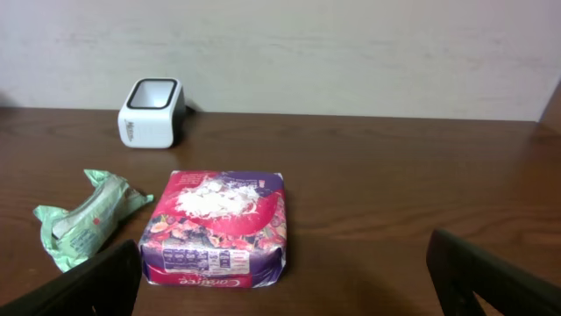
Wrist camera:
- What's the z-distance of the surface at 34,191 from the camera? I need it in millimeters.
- 378 millimeters
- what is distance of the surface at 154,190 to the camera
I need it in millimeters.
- 387 millimeters
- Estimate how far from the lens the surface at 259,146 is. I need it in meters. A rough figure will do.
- 0.50 meters
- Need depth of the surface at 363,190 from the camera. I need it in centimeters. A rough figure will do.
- 40 centimeters
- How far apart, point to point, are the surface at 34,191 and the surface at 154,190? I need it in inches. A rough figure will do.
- 6 inches
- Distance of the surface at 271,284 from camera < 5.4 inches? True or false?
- false
